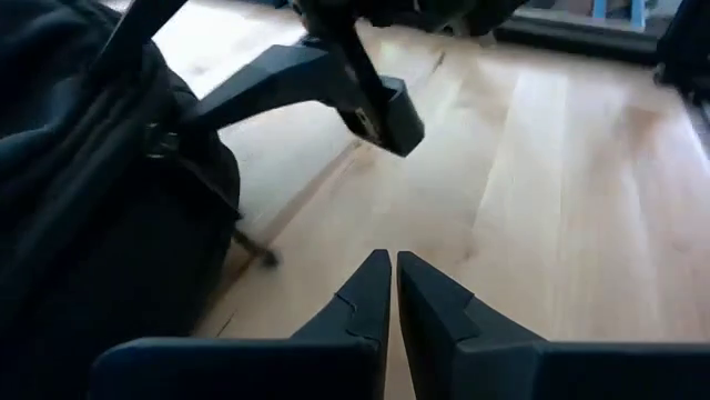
Q: Find which of the surface at (447,306) and the surface at (323,68) lies farther from the camera.
A: The surface at (323,68).
Q: Looking at this photo, is the surface at (429,95) farther from the camera than the surface at (677,231)? Return a boolean.
A: True
Q: Estimate the camera's range to the surface at (385,303). Roughly is fine.
A: 70 millimeters.
Q: How far does the surface at (457,207) lie from the point of view of this shot? Roughly is fine.
A: 214 millimeters.
